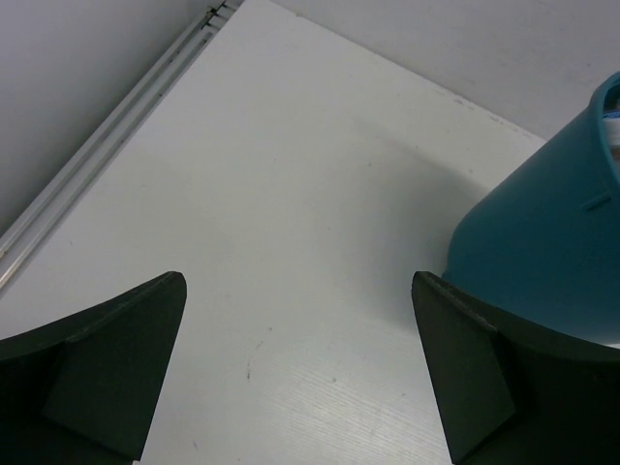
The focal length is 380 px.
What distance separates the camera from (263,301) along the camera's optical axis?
439mm

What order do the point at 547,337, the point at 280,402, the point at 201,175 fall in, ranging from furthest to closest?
the point at 201,175
the point at 280,402
the point at 547,337

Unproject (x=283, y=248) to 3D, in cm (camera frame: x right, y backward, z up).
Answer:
(-3.6, -47.3, -1.3)

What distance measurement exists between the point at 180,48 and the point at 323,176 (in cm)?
32.0

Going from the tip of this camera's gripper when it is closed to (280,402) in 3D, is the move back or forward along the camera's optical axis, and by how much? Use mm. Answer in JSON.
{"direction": "forward", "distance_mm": 250}

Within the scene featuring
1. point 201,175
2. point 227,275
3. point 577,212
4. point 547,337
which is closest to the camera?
point 547,337

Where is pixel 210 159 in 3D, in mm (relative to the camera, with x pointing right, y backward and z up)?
(-135, -500, 104)

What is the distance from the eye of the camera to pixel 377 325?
0.459 metres

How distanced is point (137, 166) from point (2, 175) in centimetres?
14.2

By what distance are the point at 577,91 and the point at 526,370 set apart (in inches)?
28.35

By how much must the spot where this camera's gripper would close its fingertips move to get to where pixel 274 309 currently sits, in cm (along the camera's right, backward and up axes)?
(-3.8, -28.9, -6.6)

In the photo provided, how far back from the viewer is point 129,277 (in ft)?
1.358

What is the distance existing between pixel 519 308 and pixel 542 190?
0.418ft

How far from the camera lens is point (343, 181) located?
0.539 metres

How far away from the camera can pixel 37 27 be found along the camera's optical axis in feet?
1.321

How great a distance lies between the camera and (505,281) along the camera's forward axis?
0.396m

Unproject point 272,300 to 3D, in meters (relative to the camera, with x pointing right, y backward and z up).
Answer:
(-0.046, -0.442, -0.073)

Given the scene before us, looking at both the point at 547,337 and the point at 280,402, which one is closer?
the point at 547,337

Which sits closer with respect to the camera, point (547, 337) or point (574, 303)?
point (547, 337)

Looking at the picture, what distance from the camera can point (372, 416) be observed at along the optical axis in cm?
41.5

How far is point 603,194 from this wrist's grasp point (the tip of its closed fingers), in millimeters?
262

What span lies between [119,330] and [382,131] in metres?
0.558

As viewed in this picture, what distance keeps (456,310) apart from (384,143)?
1.700ft

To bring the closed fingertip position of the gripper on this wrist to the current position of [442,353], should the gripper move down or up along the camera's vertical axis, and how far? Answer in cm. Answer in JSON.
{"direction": "down", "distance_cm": 1.9}

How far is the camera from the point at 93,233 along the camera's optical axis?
424mm

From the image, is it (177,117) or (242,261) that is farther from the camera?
(177,117)

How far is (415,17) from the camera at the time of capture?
60.6cm
